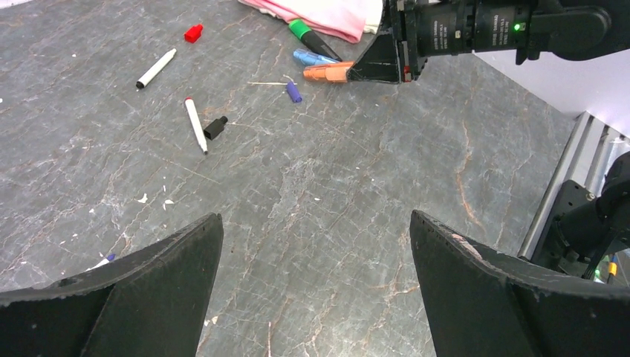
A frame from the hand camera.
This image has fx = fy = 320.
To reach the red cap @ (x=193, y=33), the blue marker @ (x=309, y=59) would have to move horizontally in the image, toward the left.
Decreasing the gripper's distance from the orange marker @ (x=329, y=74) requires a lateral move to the right.
